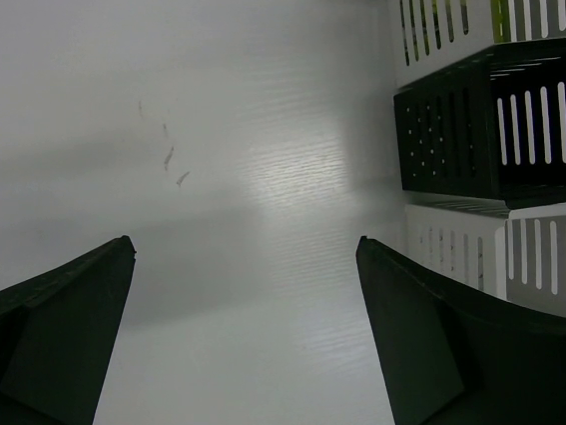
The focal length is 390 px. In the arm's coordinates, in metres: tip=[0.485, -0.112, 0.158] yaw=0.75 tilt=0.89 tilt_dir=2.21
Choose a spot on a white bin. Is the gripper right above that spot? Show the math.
White bin: pixel (449, 15)
Where the gripper would land: (226, 226)
Offset right in the picture ≈ 0.129 m
Offset up in the picture ≈ 0.127 m
Picture right, in the arm's axes = (cos(yaw), sin(yaw)) = (cos(0.75), sin(0.75)) = (0.732, 0.682)
Picture up, in the arm's axes = (-sin(yaw), cos(yaw)) = (-0.682, 0.732)
Move = offset right * picture right + offset up * picture up = 0.129 * (0.732, 0.682) + 0.127 * (-0.682, 0.732) = (0.008, 0.181) m
New position = tip + move = (0.485, -0.112) + (0.008, 0.181) = (0.493, 0.069) m
Length of the move = sqrt(0.008^2 + 0.181^2) = 0.181 m
Lined up (within 0.02 m)? 0.181 >= 0.02, so no
